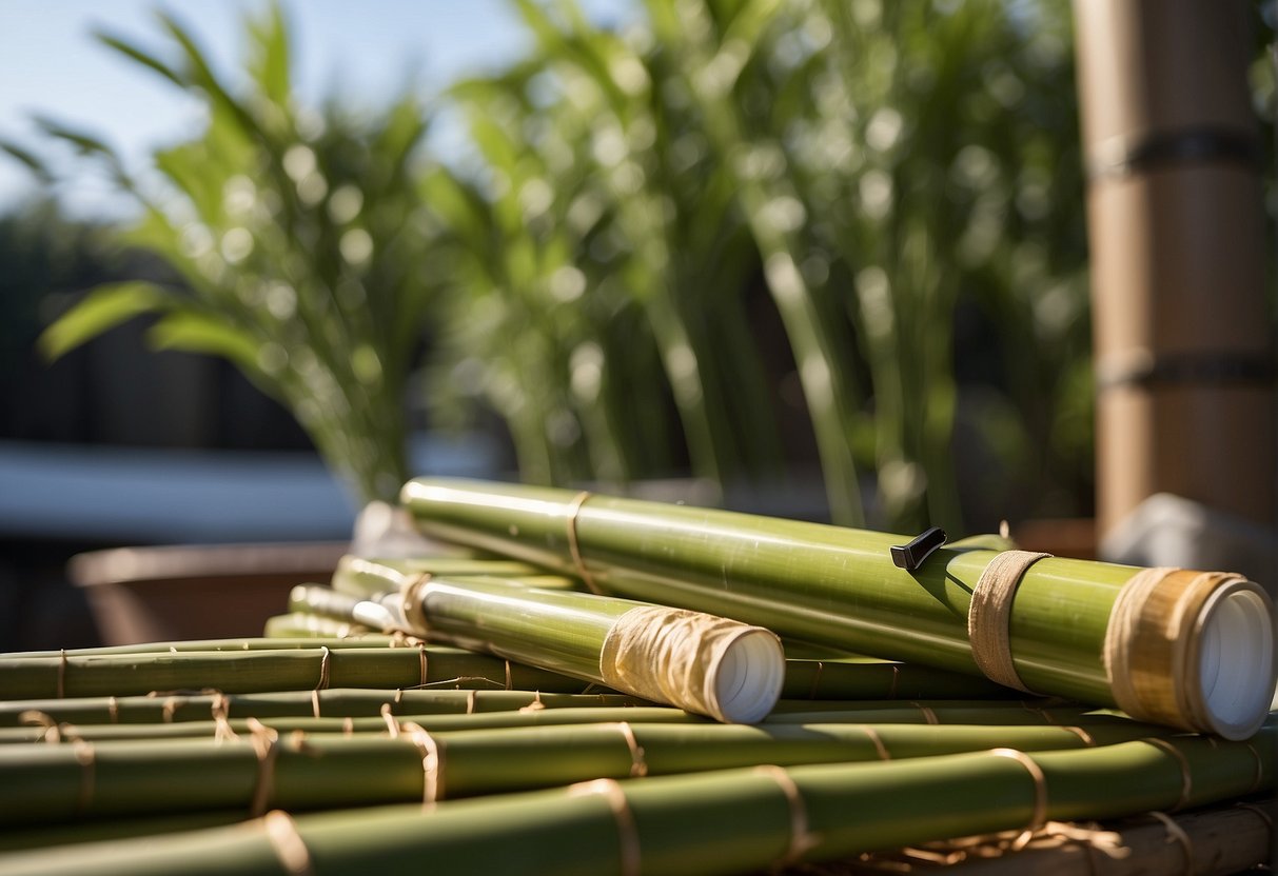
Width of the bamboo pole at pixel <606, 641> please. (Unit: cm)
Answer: 4.3 centimetres.
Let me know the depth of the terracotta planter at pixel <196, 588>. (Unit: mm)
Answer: 1905 millimetres.
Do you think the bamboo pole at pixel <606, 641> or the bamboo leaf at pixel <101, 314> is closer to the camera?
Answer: The bamboo pole.
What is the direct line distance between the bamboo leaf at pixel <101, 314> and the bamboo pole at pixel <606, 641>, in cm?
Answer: 166.4 centimetres.
